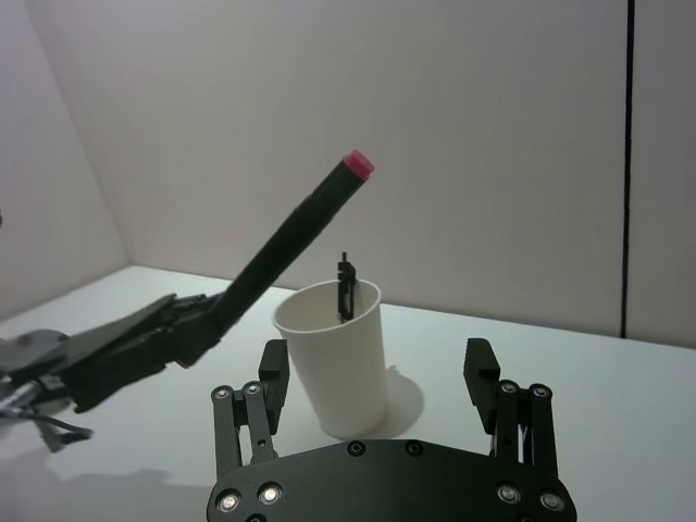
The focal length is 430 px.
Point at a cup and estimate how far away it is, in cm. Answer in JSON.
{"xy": [337, 358], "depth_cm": 31.3}
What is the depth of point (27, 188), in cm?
81.5
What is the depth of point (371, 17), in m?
0.423
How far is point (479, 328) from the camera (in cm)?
47.0
